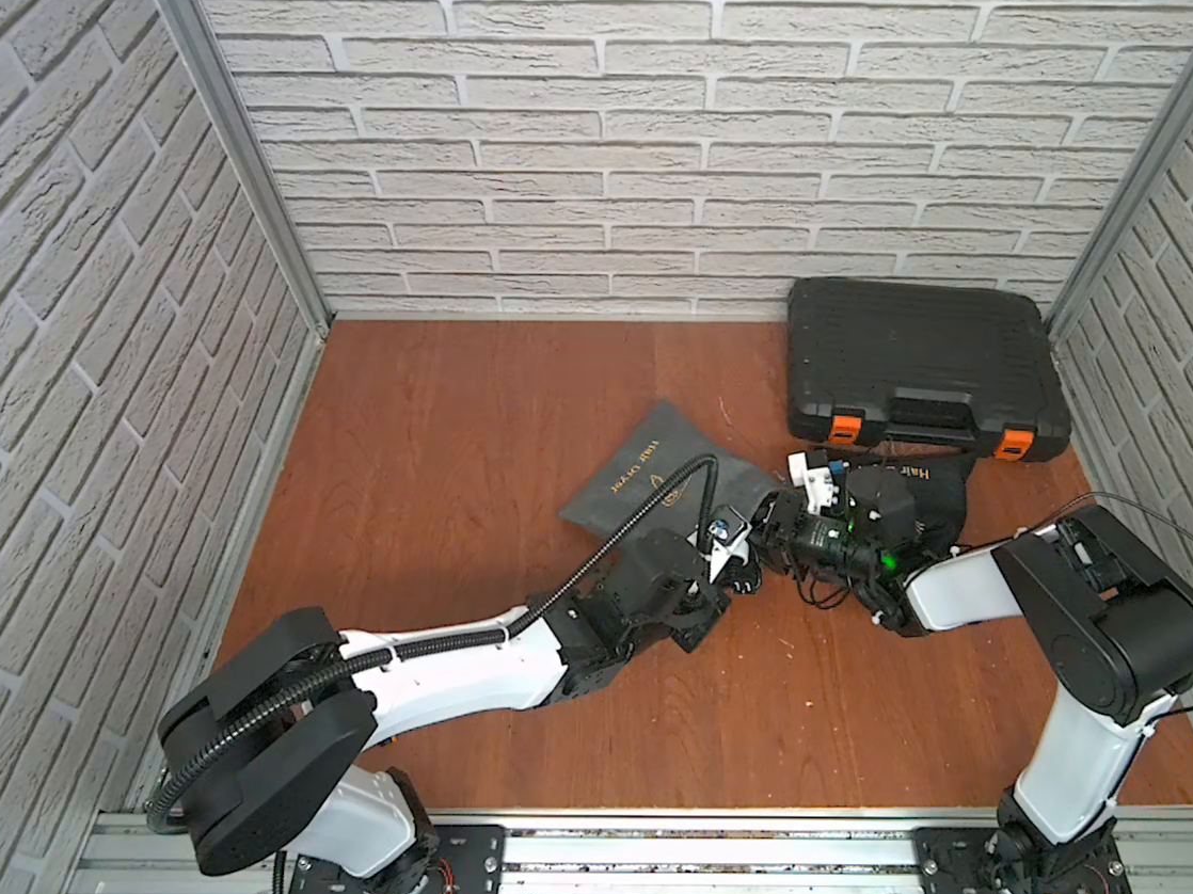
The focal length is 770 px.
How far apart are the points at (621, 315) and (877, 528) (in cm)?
62.9
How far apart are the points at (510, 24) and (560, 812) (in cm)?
87.7
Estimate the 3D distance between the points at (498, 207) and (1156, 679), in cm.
93.6
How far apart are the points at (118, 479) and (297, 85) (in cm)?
51.5
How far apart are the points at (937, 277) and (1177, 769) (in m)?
0.707
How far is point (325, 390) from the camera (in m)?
1.153
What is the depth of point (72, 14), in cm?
72.7
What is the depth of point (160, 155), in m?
0.860
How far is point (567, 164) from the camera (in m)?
1.061
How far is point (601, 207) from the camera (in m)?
1.110
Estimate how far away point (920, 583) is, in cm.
70.5
